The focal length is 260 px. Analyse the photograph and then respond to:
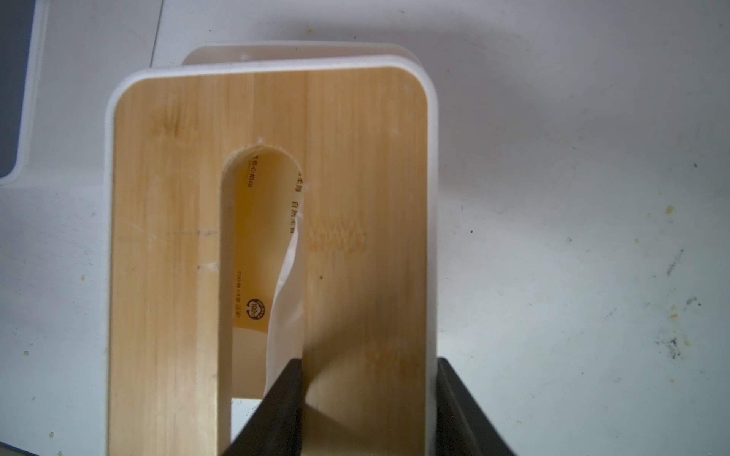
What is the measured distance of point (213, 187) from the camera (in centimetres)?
9.1

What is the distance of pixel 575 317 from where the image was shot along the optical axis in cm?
20.5

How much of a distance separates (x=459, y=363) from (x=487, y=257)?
85 millimetres

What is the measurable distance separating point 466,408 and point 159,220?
0.11 m

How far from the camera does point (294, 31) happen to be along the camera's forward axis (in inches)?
6.92

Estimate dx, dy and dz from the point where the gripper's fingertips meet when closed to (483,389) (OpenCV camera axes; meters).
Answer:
(0.098, 0.077, 0.119)

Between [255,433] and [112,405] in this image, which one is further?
[112,405]

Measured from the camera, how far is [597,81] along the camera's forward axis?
0.18 metres

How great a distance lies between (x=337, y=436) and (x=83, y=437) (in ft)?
0.98

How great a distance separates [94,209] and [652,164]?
0.42 meters

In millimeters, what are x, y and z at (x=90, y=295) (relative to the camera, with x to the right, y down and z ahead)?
(-221, 52, 205)

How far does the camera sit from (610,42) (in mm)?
177

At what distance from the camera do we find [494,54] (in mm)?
178

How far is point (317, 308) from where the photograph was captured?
0.08m

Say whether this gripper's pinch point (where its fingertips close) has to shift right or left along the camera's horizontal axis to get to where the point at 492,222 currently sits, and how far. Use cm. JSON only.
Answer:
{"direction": "right", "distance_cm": 9.6}

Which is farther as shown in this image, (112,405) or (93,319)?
(93,319)

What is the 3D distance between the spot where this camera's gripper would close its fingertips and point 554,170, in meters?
0.19

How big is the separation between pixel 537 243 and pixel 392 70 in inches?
7.00

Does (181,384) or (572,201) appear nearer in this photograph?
(181,384)

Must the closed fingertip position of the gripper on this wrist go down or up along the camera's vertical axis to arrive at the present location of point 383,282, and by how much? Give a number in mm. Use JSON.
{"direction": "up", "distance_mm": 34}

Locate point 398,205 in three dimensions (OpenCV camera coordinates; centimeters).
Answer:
(1.0, -0.6, 8.1)

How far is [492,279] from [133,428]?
213mm

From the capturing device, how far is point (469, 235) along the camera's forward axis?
195 mm

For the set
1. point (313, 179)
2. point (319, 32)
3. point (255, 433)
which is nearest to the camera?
point (255, 433)

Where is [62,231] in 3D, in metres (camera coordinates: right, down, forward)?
(-0.234, 0.004, 0.197)

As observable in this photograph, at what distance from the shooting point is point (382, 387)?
3.03 inches

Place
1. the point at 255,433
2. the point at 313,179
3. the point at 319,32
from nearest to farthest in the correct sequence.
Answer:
the point at 255,433, the point at 313,179, the point at 319,32
